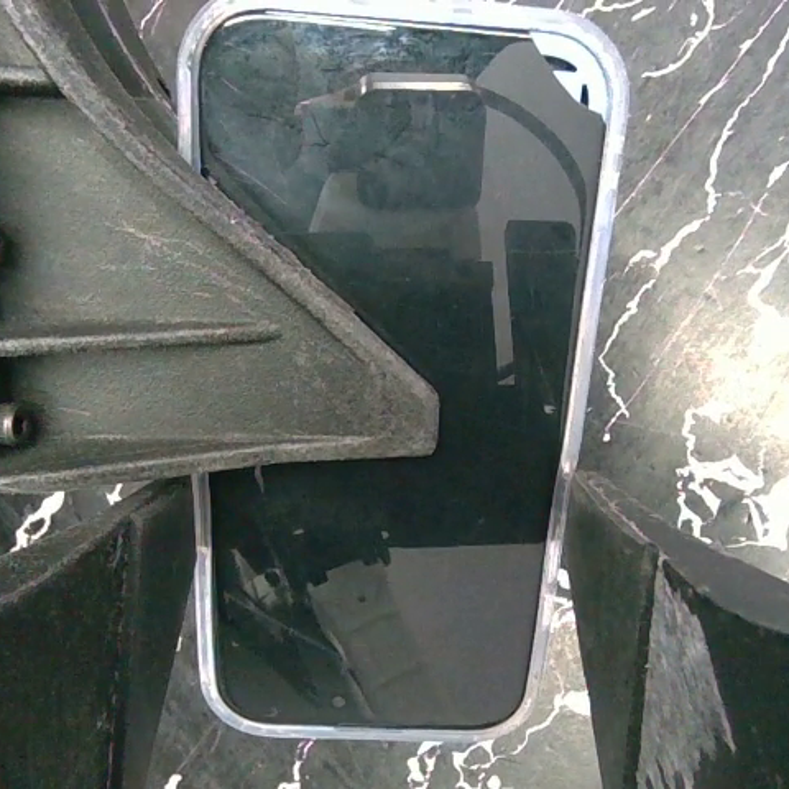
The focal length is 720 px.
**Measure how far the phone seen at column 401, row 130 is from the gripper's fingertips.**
Close to 70 millimeters.

